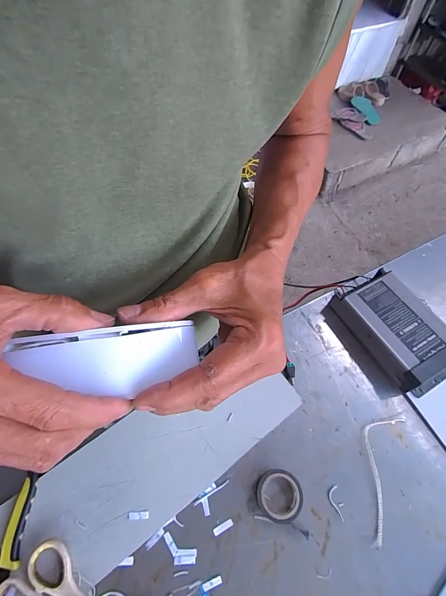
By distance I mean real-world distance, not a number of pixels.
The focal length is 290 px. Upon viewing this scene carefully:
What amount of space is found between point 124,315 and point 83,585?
1.151 ft

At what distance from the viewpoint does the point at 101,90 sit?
143 mm

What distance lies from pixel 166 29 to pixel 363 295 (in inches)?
17.43

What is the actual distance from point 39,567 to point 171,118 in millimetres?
475

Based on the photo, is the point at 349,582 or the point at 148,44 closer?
the point at 148,44

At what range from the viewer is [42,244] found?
0.20 meters

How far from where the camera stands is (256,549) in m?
0.36

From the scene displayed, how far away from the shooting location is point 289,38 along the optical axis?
180mm

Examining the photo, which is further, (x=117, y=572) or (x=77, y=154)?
(x=117, y=572)

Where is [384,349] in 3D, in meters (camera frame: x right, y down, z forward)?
(0.245, 0.078, 0.447)

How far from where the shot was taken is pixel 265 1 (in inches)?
6.20

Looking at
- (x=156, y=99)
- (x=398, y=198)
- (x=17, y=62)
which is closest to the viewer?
(x=17, y=62)

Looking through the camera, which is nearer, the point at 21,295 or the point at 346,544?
the point at 21,295

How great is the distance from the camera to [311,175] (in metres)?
0.32

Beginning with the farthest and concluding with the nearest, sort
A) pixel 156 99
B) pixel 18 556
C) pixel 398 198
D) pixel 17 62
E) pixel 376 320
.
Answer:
pixel 398 198 → pixel 376 320 → pixel 18 556 → pixel 156 99 → pixel 17 62

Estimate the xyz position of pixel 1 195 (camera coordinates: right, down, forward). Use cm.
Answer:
(-12.7, -5.8, 16.9)

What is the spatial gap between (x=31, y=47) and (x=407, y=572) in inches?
22.40

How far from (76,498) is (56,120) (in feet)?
1.39

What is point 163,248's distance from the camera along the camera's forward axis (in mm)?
246

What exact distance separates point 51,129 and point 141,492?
40.8cm

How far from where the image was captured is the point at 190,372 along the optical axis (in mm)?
181

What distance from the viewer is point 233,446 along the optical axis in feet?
1.34

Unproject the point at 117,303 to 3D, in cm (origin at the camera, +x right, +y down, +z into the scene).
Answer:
(-8.1, 0.4, 22.6)
